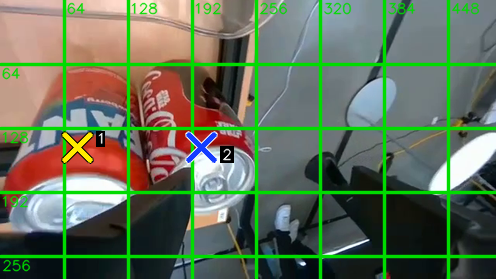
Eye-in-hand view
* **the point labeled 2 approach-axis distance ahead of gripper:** 3.0 centimetres
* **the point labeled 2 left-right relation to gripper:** left
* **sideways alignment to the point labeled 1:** left by 9.2 centimetres
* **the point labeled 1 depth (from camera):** 12.2 centimetres
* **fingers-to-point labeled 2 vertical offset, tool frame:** up by 0.4 centimetres
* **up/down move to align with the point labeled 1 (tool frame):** up by 0.9 centimetres
